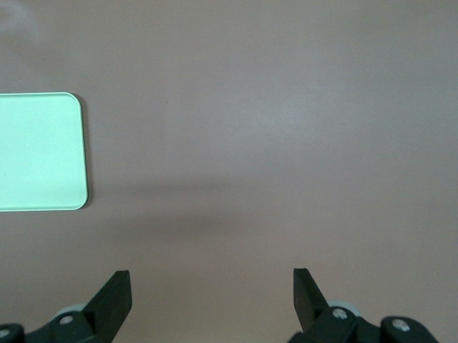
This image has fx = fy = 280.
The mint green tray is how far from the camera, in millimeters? approximately 629 mm
